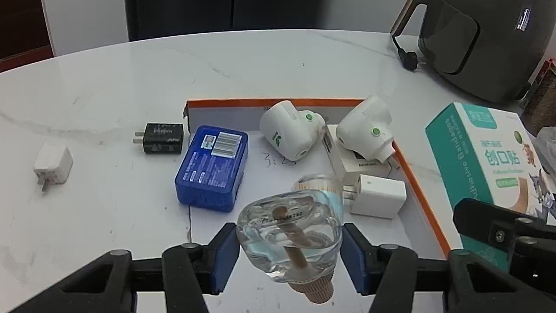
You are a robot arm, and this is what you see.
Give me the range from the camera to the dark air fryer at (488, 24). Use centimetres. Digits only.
45.5

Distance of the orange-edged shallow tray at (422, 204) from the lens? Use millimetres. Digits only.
309

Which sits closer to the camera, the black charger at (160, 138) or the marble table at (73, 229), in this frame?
marble table

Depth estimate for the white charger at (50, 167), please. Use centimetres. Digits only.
28.7

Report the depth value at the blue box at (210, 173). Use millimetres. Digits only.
307

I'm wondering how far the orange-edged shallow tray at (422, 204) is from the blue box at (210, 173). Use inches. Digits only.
8.3

